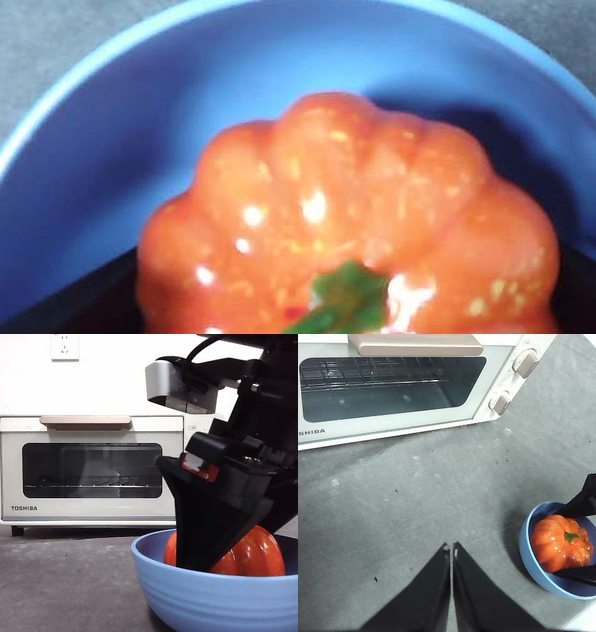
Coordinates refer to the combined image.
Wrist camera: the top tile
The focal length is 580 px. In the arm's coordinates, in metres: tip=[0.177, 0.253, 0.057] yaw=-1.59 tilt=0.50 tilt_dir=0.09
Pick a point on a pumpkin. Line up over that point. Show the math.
Pumpkin: pixel (351, 298)
Going straight down, the gripper lands at: (353, 260)
Gap right in the picture ~ 0.001 m
Gap up in the picture ~ -0.002 m
Picture right, in the arm's axes = (cos(yaw), sin(yaw)) = (cos(-1.59), sin(-1.59)) = (-0.019, -1.000)
Picture up, in the arm's axes = (-sin(yaw), cos(yaw)) = (1.000, -0.019)
Move = gap right * picture right + gap up * picture up = 0.001 * (-0.019, -1.000) + (-0.002) * (1.000, -0.019) = (-0.002, -0.001) m
New position = tip + move = (0.177, 0.253) + (-0.002, -0.001) = (0.175, 0.252) m
Distance to move = sqrt((-0.002)**2 + (-0.001)**2) = 0.002 m
Lined up before the move (within 0.02 m)? 0.002 < 0.02, so yes
